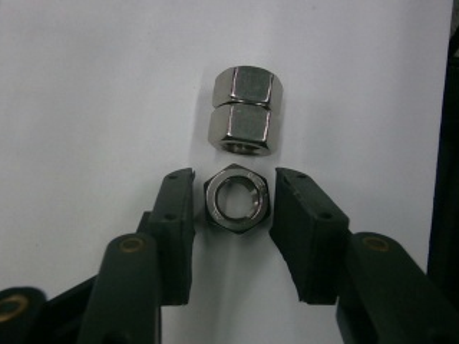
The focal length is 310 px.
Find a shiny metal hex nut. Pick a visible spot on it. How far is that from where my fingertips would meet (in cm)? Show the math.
Where the fingertips would meet: pixel (235, 193), depth ≈ 11.4 cm
Shiny metal hex nut: pixel (244, 125), depth ≈ 9.6 cm
Ahead = object depth − fingertip depth = 9.6 − 11.4 = -1.8 cm
Right of the fingertips ≈ 0.1 cm
Down from the fingertips ≈ -2.2 cm
Total distance = √(ahead² + right² + down²) = √((-1.8)² + 0.1² + (-2.2)²) = 2.8 cm
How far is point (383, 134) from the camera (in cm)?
11.9
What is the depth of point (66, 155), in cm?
11.4
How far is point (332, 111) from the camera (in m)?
0.12
